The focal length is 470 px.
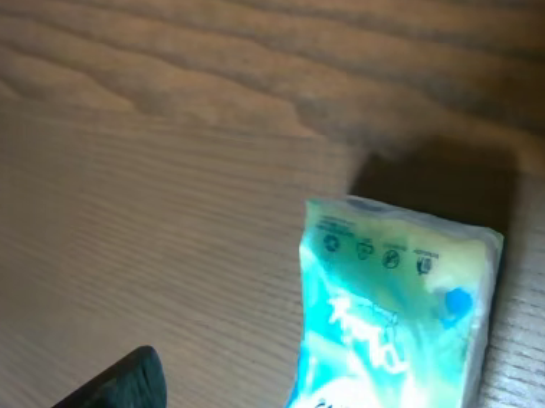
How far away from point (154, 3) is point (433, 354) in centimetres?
16.4

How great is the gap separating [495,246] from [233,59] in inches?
4.35

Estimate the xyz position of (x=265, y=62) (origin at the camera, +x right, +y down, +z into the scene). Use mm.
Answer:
(-2, -49, 162)

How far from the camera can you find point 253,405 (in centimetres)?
18.4

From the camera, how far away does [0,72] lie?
0.26 meters

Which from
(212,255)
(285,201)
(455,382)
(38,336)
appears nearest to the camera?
(455,382)

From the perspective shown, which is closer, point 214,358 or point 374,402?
point 374,402

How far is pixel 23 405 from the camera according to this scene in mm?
287

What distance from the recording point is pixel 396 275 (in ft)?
0.36

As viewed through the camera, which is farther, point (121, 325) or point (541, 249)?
point (121, 325)

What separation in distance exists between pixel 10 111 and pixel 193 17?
0.13m

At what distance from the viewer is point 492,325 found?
126 millimetres

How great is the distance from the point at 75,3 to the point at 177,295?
0.441 ft

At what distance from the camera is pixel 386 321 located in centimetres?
11.2

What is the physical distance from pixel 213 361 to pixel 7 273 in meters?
0.15

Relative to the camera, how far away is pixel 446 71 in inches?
4.97

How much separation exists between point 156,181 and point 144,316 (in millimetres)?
62

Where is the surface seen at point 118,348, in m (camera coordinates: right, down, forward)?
(-0.070, 0.067, 0.229)

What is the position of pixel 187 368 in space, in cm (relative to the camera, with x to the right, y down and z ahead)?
(-3.5, 7.0, 20.4)

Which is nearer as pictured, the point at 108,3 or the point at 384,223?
the point at 384,223

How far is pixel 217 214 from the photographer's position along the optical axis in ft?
0.60

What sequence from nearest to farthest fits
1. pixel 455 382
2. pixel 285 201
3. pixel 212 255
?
pixel 455 382
pixel 285 201
pixel 212 255

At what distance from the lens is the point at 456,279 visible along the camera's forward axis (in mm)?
102
